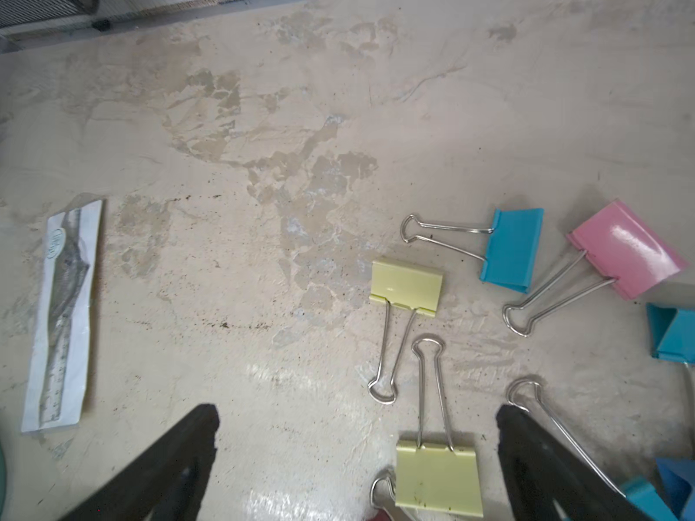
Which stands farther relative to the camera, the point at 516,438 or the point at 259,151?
the point at 259,151

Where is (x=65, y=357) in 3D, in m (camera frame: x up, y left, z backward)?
(-0.089, 0.276, -0.296)

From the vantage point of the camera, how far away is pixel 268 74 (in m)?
0.312

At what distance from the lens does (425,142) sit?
24.7 cm

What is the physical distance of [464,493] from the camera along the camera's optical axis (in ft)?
0.572

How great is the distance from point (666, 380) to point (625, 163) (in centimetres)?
13.6

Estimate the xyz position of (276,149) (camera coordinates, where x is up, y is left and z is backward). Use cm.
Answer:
(10.1, 6.9, -28.8)

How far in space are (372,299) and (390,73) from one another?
0.197m

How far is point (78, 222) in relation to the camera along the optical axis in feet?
1.102

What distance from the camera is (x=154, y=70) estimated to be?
0.364 metres

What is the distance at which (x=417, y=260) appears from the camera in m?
0.229

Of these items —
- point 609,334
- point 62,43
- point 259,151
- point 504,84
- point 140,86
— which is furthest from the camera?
point 62,43

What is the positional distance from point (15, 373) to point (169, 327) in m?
0.197

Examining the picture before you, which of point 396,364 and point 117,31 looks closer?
point 396,364

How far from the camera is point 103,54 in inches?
15.81

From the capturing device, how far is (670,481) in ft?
0.508

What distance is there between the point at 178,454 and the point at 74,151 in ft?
1.479

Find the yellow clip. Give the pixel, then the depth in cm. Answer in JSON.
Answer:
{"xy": [438, 481], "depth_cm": 18.1}
